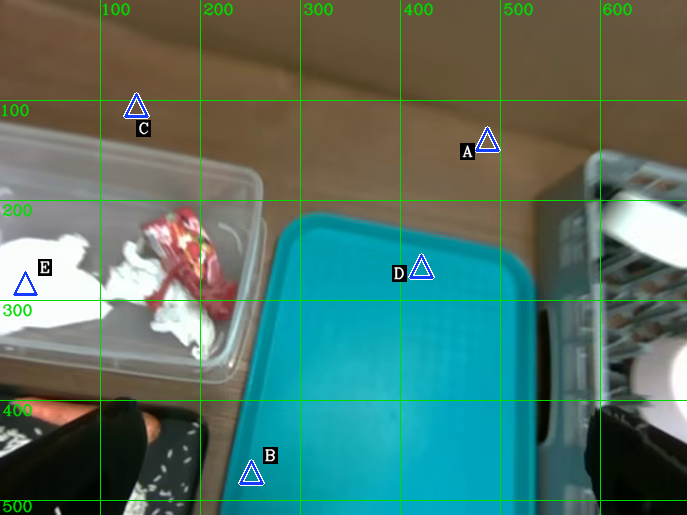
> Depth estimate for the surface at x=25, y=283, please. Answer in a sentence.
Its depth is about 44.7 cm.
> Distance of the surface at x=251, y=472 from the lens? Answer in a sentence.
That's 44.5 cm.
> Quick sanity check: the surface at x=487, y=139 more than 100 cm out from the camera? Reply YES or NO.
NO
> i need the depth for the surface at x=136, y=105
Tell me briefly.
Approximately 56.5 cm.
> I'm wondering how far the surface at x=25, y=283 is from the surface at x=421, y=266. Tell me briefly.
roughly 40.2 cm
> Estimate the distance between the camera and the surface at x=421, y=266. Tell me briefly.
Close to 54.5 cm.
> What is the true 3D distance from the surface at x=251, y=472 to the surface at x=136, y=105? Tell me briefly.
Around 43.5 cm, point to point.
